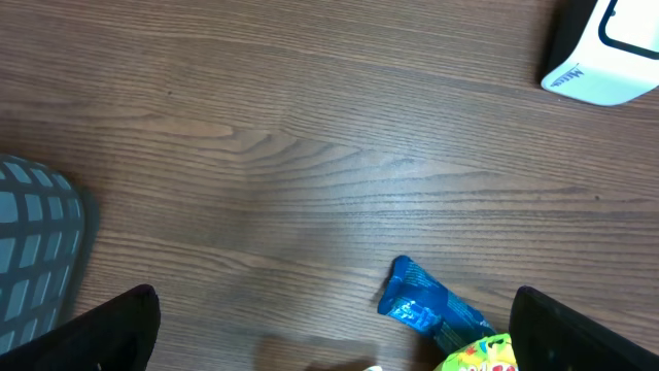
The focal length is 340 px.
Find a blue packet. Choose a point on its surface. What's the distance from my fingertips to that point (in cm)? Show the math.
Where the fingertips would meet: pixel (327, 305), depth ≈ 9.5 cm
Blue packet: pixel (417, 300), depth ≈ 31.1 cm
Ahead = object depth - fingertip depth = 31.1 - 9.5 = 21.6 cm
Right of the fingertips ≈ 8.2 cm
Down from the fingertips ≈ 7.2 cm
Total distance = √(ahead² + right² + down²) = √(21.6² + 8.2² + 7.2²) = 24.2 cm
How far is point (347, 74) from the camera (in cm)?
34.8
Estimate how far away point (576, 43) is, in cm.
29.9
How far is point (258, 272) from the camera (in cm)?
33.3
